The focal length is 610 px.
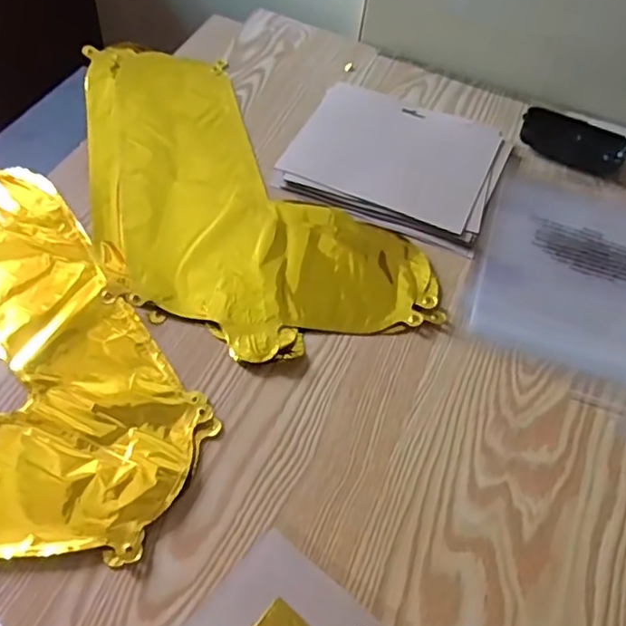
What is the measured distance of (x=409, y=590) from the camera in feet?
1.292

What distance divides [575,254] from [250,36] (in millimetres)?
480

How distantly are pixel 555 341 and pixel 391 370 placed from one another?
15.4 centimetres

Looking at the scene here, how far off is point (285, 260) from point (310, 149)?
153 mm

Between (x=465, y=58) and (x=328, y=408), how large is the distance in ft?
1.713

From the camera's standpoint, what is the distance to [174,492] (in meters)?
0.405

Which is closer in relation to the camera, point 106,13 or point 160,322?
point 160,322

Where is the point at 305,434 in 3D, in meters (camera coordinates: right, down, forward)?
(-0.006, 0.091, 0.453)

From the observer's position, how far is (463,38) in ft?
2.501

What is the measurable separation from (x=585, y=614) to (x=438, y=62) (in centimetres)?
63.6

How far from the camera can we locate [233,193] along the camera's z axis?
60.3 centimetres

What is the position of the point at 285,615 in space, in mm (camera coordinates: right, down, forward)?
(-17, 185, 365)

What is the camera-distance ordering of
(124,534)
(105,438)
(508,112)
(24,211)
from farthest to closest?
(508,112)
(24,211)
(105,438)
(124,534)

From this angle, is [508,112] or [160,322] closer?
[160,322]

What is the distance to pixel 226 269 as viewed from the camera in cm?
53.9

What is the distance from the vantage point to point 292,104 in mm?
703

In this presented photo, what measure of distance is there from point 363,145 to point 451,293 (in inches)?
7.96

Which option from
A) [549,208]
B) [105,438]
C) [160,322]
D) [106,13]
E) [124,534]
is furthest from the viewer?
[106,13]

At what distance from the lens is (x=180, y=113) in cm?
66.5

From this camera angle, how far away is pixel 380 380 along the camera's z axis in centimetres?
48.8

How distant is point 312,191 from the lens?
621 millimetres

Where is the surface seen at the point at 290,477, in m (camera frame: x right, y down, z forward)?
(-0.017, 0.118, 0.430)

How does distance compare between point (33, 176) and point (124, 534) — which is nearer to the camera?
point (124, 534)
